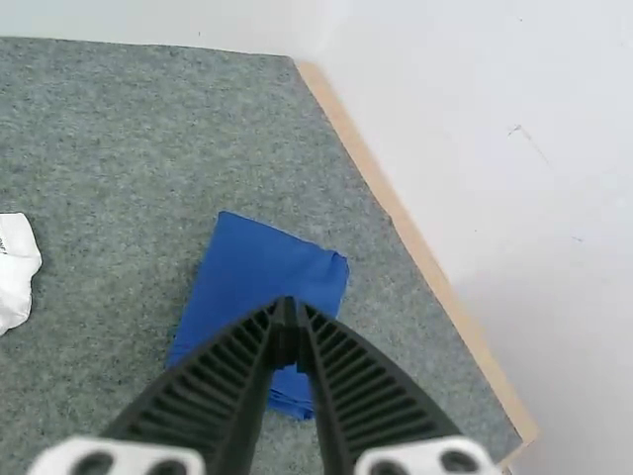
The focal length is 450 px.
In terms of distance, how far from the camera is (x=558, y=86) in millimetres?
438

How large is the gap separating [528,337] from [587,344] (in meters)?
0.06

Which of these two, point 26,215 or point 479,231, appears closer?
point 26,215

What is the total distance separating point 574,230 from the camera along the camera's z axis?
0.46m

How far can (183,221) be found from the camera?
43.6 centimetres

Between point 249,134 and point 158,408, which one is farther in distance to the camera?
point 249,134

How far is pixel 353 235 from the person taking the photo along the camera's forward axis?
20.48 inches

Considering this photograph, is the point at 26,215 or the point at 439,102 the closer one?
the point at 26,215

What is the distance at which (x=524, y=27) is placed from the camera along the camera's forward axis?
0.45 metres

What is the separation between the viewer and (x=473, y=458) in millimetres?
74

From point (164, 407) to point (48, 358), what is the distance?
0.30 meters

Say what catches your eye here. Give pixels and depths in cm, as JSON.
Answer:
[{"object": "pale wall", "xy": [514, 119], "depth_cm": 47.8}, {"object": "blue shirt", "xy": [262, 272], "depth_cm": 41.3}]

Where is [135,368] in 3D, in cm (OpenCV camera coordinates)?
(-13.6, 10.4, 34.7)

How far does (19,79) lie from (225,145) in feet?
0.69

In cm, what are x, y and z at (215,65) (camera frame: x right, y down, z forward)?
(-12.5, -21.6, 57.9)

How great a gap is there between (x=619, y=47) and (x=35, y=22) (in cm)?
56.9

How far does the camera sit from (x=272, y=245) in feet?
1.42

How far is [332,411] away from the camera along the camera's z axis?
0.09m
